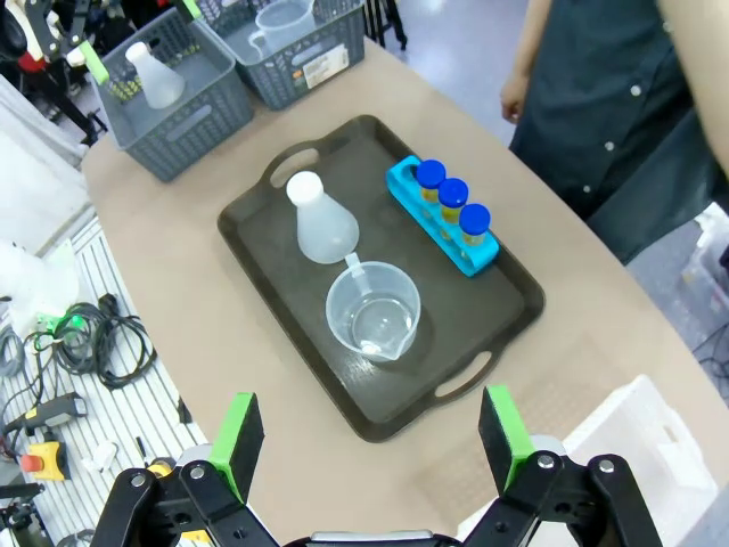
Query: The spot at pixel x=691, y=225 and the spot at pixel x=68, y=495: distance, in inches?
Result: 90.0
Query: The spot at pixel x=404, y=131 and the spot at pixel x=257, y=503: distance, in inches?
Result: 22.7
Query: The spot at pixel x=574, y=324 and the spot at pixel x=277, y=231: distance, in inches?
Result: 16.9
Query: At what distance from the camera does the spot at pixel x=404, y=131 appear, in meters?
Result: 0.614
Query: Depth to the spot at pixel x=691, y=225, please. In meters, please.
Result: 1.384
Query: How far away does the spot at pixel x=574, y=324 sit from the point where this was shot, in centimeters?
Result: 49.4
